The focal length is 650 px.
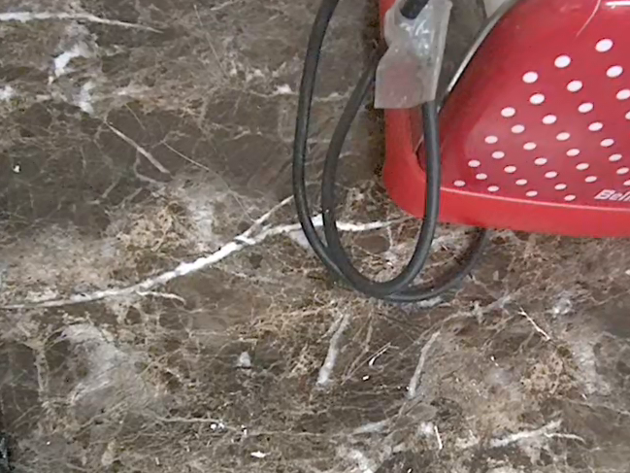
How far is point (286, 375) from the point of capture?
36.9cm

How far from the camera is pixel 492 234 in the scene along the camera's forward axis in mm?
416

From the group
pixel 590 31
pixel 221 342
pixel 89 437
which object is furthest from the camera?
pixel 221 342

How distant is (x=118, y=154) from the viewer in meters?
0.405

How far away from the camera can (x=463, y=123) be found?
32.3cm

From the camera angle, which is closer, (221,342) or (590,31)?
(590,31)

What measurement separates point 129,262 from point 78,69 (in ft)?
0.389

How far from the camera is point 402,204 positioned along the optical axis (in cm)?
39.6

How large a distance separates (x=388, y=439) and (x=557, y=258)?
159 mm

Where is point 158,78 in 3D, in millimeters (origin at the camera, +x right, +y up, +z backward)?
(-92, 87, -426)

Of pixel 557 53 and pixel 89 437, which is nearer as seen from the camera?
pixel 557 53

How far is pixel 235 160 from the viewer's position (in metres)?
0.412

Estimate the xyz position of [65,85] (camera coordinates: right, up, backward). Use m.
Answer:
(-0.144, 0.079, -0.417)

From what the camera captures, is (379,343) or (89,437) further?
(379,343)

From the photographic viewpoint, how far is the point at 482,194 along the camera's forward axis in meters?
0.377

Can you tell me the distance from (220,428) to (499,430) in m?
0.162

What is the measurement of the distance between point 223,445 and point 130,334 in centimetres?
7.7

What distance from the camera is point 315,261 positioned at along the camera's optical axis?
395mm

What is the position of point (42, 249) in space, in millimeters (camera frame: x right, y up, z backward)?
(-148, -10, -379)

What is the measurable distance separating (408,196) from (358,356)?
0.094 metres

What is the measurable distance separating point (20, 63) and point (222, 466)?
0.824 ft

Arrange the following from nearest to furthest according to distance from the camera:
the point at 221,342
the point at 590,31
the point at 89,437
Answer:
the point at 590,31 < the point at 89,437 < the point at 221,342

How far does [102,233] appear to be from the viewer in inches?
15.22
